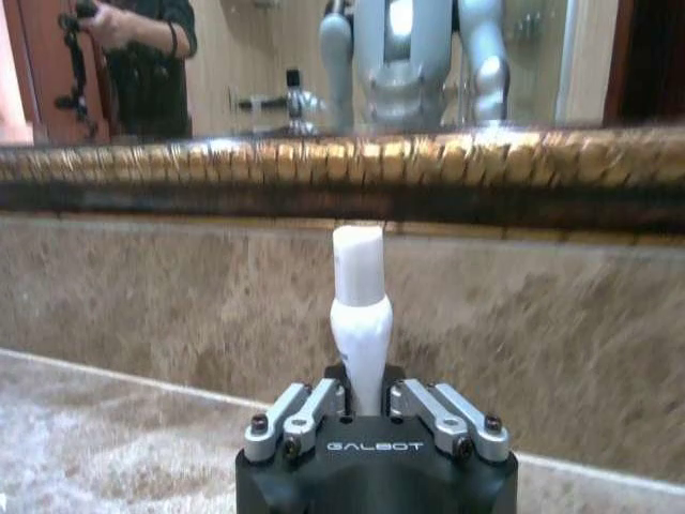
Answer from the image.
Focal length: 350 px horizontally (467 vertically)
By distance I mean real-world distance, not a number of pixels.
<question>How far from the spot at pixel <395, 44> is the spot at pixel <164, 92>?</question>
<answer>0.945 meters</answer>
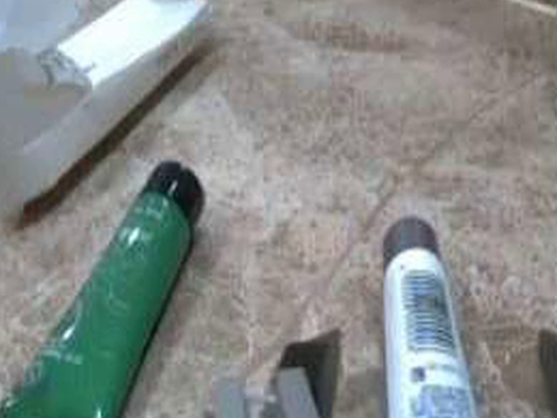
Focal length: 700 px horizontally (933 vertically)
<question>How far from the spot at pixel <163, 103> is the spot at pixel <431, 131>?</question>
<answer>0.152 meters</answer>
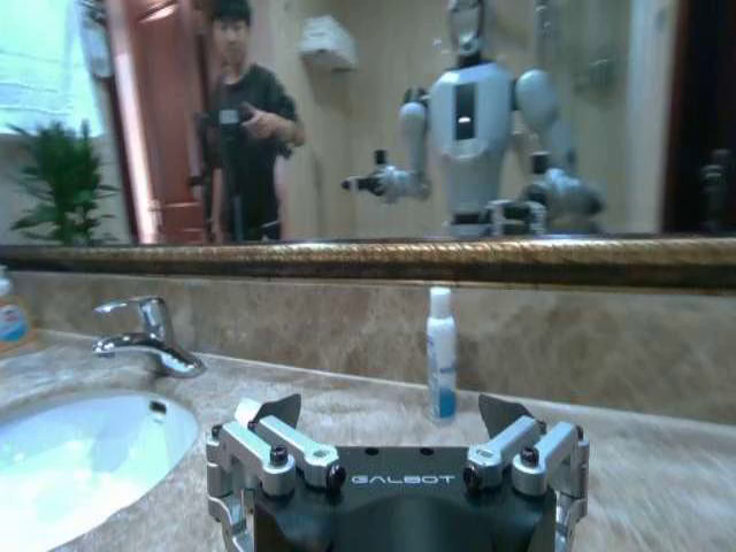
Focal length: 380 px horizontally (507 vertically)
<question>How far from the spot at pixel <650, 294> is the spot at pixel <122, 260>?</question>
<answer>0.981 meters</answer>
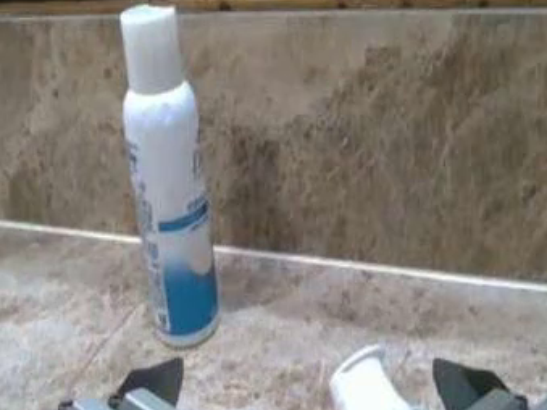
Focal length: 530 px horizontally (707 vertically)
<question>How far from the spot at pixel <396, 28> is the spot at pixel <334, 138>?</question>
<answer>0.061 meters</answer>
